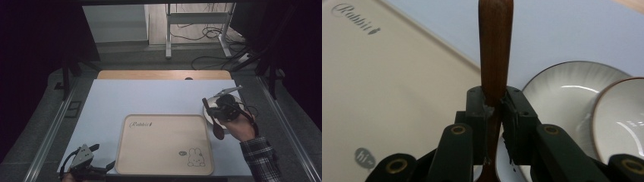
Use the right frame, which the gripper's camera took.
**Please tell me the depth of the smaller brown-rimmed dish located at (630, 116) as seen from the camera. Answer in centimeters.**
20

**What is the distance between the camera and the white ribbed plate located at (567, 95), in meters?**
0.24

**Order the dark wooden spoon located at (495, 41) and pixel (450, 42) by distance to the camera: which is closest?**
dark wooden spoon located at (495, 41)

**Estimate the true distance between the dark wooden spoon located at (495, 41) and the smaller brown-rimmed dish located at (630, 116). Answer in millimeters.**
202

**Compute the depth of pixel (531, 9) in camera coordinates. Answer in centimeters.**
30

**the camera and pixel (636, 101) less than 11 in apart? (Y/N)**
Y

